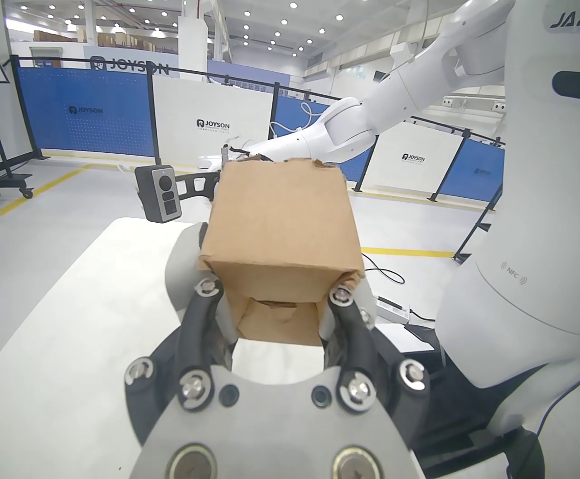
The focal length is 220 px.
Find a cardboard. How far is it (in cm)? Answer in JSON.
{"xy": [281, 241], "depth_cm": 9.6}
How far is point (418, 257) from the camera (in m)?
1.960
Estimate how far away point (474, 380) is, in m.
0.350
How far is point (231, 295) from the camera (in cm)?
11.2
